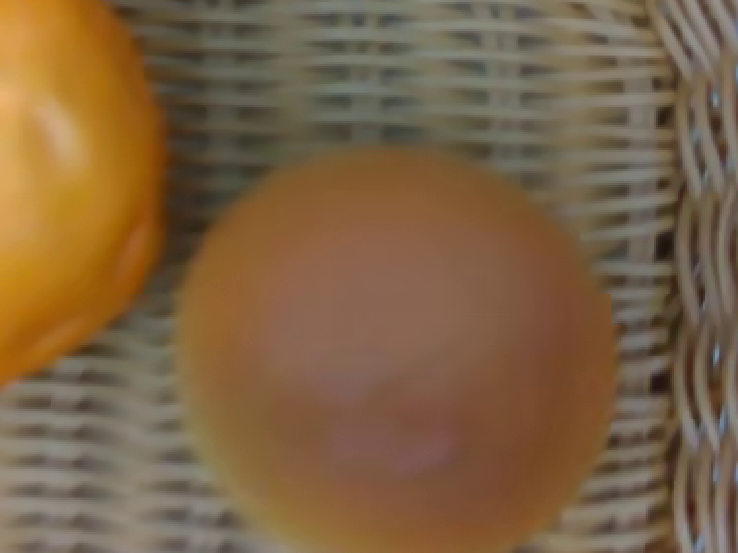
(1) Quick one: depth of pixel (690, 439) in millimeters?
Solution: 220 mm
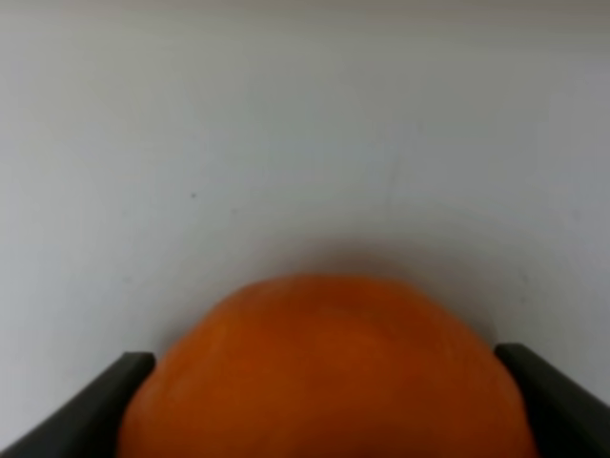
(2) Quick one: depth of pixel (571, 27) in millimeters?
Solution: 136 mm
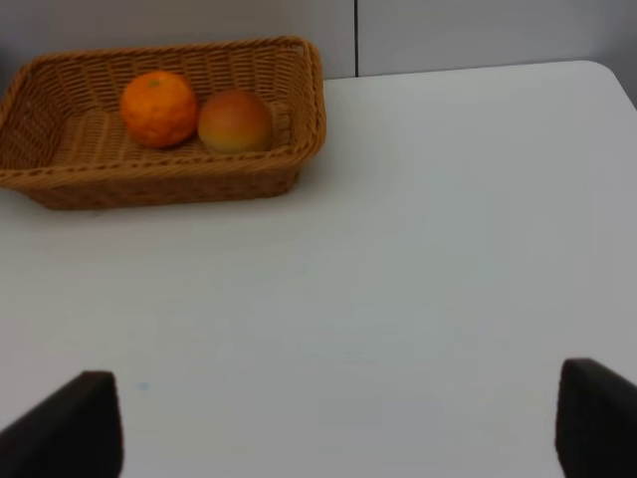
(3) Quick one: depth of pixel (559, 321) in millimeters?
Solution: 442 mm
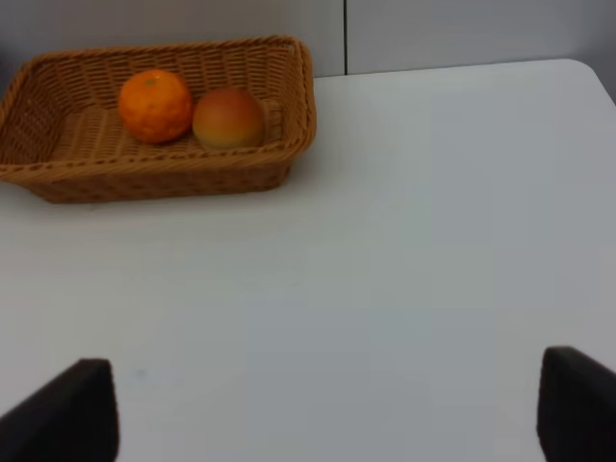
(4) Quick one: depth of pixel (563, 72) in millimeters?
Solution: 655 mm
